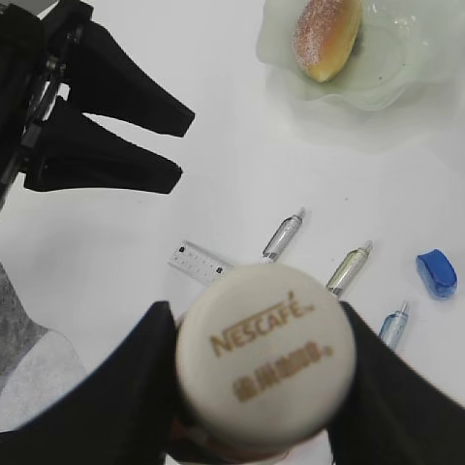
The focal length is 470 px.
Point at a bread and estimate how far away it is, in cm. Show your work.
Location: (328, 34)
Opposite edges: (295, 27), (353, 45)
Span in pixels = sqrt((353 - 295)**2 + (45 - 27)**2) = 61 px
Real span ~ 6.9 cm
Depth = focal length * real span / span in pixels = 470 * 6.9 / 61 = 53.2 cm
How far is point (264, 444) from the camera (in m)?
0.080
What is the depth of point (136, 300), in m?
0.477
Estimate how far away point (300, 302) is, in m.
0.088
